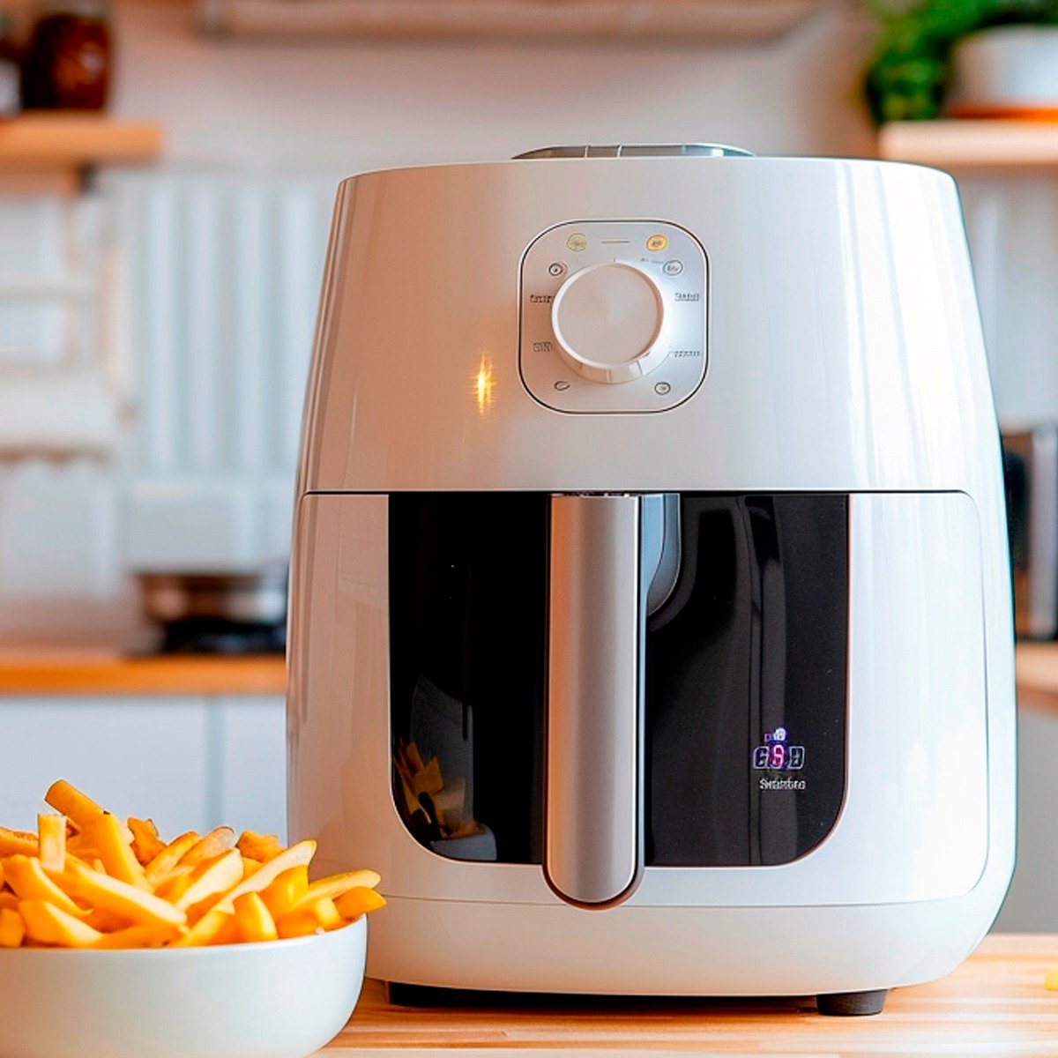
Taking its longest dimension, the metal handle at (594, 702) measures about 154 mm.
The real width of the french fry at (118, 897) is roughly 11 mm.
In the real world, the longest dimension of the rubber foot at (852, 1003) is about 27 mm.
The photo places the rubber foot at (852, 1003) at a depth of 967 mm.
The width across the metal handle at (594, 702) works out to 35 mm.
